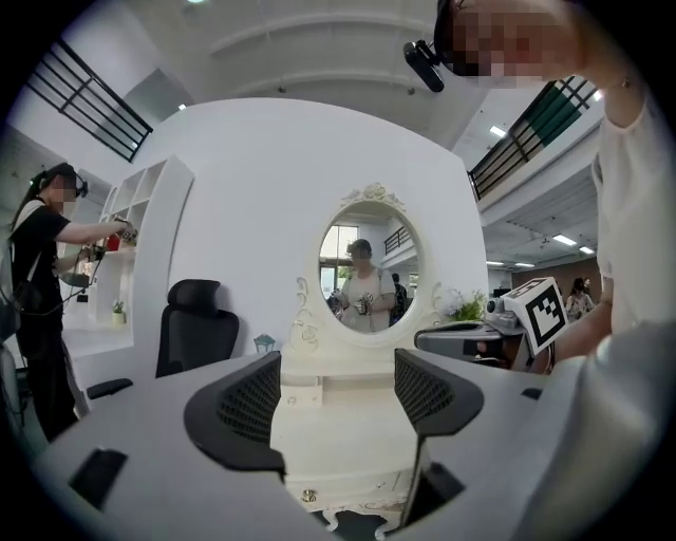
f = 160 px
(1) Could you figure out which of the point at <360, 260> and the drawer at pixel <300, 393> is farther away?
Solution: The point at <360, 260> is further away.
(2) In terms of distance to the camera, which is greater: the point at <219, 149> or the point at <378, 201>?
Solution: The point at <219, 149>, it's more distant.
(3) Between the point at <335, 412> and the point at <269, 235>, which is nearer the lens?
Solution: Closer: the point at <335, 412>
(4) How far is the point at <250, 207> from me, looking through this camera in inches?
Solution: Roughly 29.4 in from the viewpoint.
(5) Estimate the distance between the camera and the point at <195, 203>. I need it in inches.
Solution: Roughly 29.2 in.
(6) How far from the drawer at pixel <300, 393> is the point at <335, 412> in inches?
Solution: ~4.9 in
